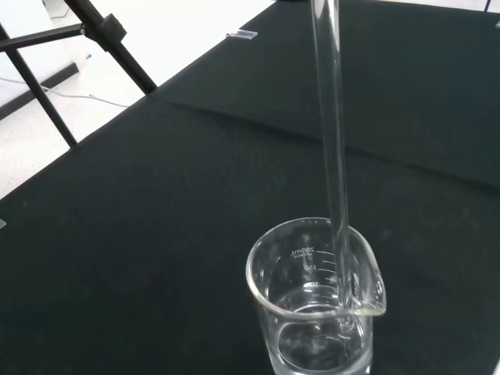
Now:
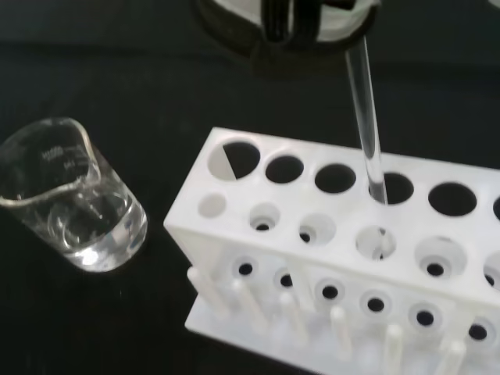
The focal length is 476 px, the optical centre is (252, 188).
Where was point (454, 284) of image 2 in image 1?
out of view
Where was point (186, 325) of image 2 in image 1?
out of view
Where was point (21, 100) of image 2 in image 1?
[226, 174]
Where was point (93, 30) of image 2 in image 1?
[305, 121]
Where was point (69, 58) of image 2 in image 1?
[278, 143]
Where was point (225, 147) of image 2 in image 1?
out of view
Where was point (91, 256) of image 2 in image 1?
out of view
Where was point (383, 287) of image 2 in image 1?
out of view
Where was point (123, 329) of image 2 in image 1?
out of view
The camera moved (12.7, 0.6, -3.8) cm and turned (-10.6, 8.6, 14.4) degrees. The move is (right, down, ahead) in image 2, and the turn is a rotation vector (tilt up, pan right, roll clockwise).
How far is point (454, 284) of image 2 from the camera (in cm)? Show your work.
Match in image 1: out of view, so can't triangulate
Depth ≈ 20.9 cm
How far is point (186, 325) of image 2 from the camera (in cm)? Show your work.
Match in image 1: out of view, so can't triangulate
Depth ≈ 31.5 cm
